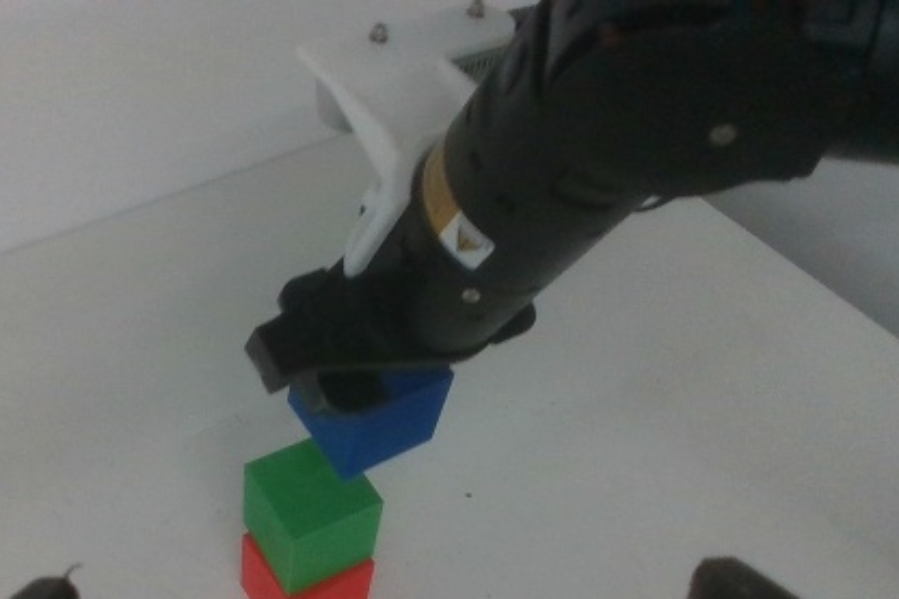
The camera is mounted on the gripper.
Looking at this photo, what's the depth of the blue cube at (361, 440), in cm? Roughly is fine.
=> 40 cm
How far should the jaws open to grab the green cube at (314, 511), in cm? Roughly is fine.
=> 6 cm
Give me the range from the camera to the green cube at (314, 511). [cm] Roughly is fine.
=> 45 cm
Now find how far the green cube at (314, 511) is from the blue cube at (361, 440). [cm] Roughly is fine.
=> 6 cm
